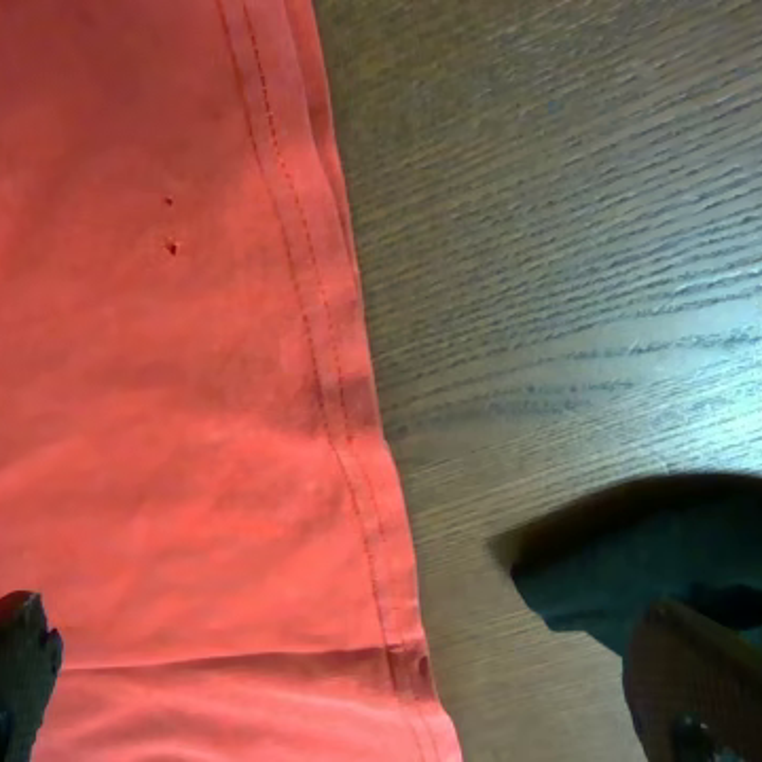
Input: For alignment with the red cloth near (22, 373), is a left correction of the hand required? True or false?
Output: True.
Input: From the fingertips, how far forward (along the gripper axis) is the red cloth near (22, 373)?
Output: Approx. 4.2 in.
